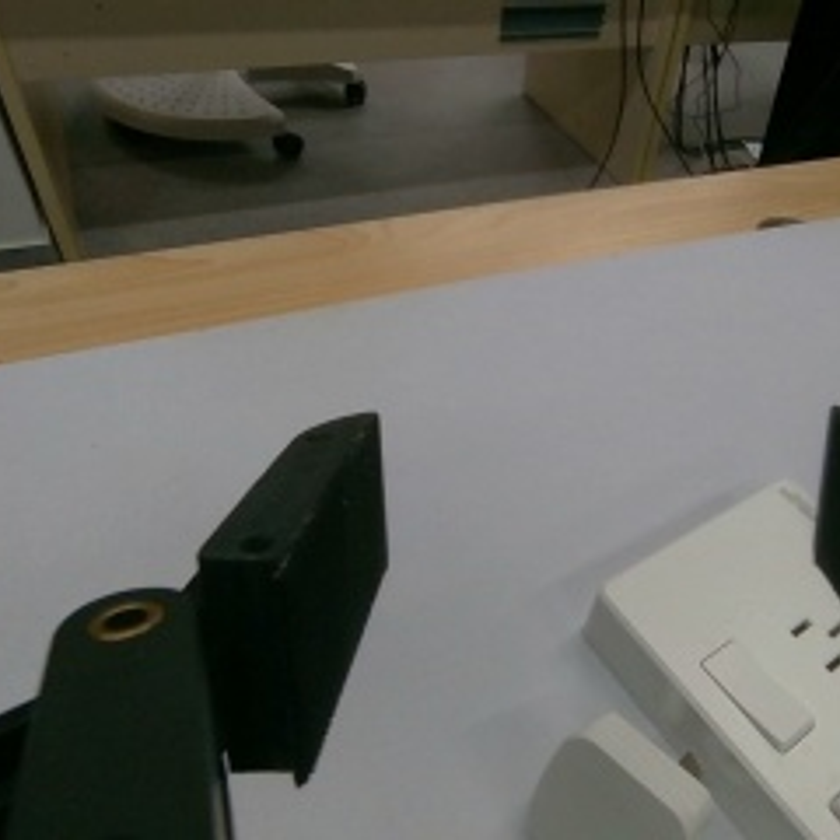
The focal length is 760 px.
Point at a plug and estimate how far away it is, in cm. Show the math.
Pixel: (621, 789)
Endpoints: (540, 777), (694, 777)
Span in the image = 694 − 540 = 154 px
True span ≈ 3.6 cm
Depth = focal length × true span / span in the image = 760 × 3.6 / 154 = 17.8 cm
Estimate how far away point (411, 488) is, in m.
0.268
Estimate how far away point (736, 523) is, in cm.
24.1
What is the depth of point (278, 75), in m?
1.889
